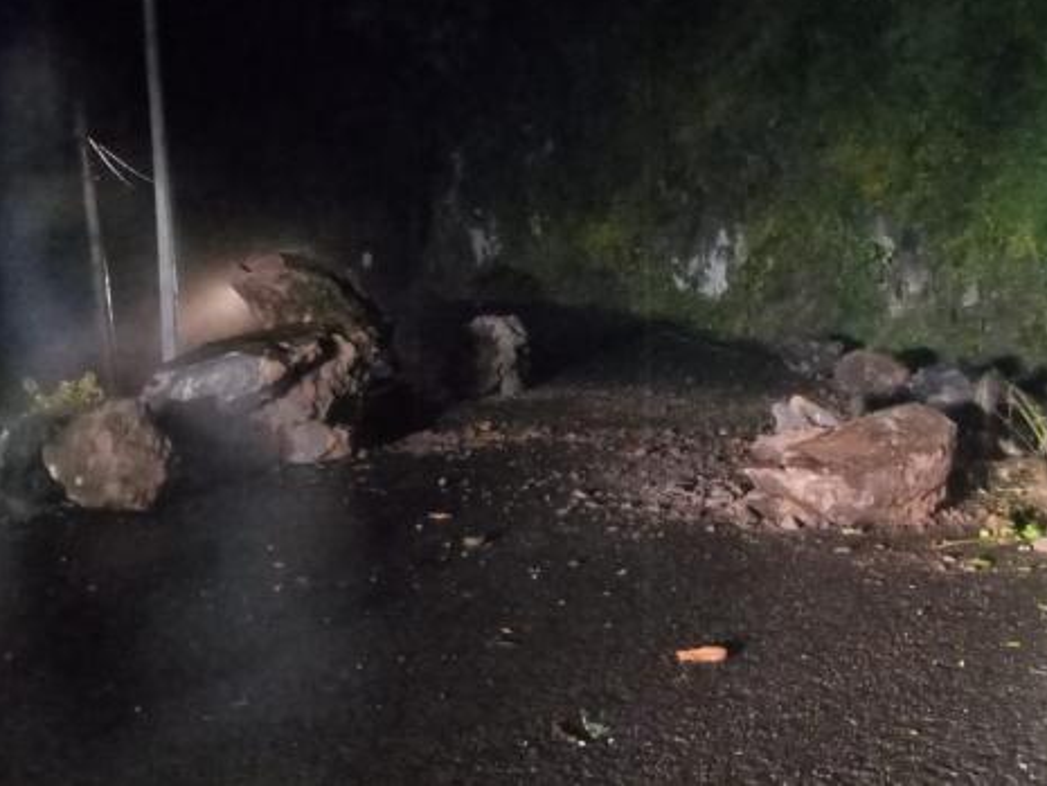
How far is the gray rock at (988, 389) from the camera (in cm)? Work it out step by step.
Opposite edges: (990, 368), (990, 415)
Physical span ≈ 32.5 cm
Apparent span = 415 - 368 = 47 px
Focal length ≈ 1280 px
Depth = focal length × physical span / apparent span = 1280 × 32.5 / 47 = 885.1 cm
